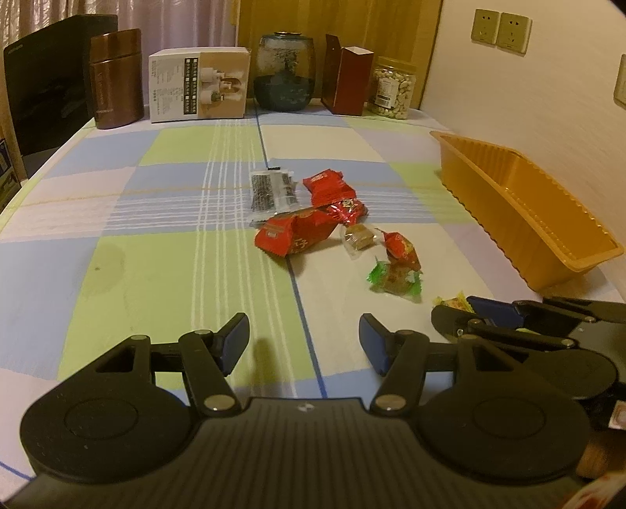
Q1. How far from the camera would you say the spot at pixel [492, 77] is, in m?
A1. 0.454m.

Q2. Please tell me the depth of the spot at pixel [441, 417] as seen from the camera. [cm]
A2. 5.1cm.

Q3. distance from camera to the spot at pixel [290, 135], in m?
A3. 0.452m.

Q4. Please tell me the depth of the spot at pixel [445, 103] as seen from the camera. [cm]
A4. 62.6cm.

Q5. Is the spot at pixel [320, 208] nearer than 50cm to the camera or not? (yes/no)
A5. Yes.

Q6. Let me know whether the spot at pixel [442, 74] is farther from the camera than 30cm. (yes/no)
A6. Yes.

